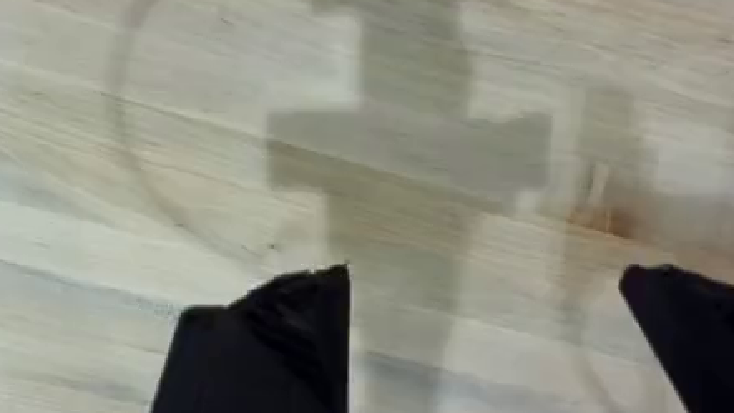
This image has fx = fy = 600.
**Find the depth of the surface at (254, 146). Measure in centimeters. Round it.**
Depth: 42 centimeters.

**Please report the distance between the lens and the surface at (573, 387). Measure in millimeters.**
Close to 478 millimeters.

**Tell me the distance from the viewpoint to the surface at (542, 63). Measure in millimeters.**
Roughly 416 millimeters from the viewpoint.

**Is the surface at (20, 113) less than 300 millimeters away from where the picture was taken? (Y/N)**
N

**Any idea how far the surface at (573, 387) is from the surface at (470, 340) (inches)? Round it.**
Straight line: 4 inches.

